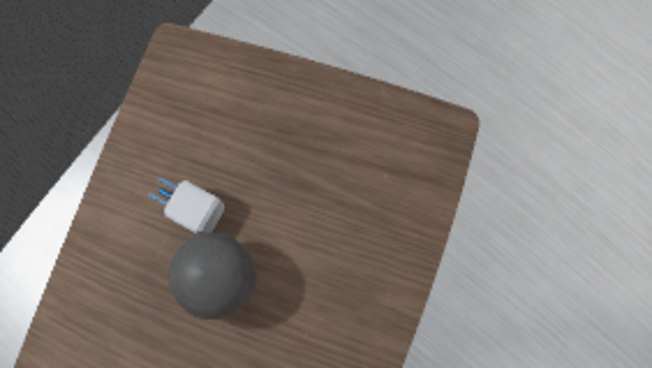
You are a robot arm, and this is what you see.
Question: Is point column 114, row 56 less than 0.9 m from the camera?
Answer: No.

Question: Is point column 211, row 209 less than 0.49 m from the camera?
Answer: Yes.

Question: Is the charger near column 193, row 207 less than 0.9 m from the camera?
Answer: Yes.

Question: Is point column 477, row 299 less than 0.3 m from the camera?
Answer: No.

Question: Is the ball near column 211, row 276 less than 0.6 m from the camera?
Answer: Yes.

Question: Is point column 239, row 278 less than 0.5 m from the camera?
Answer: Yes.

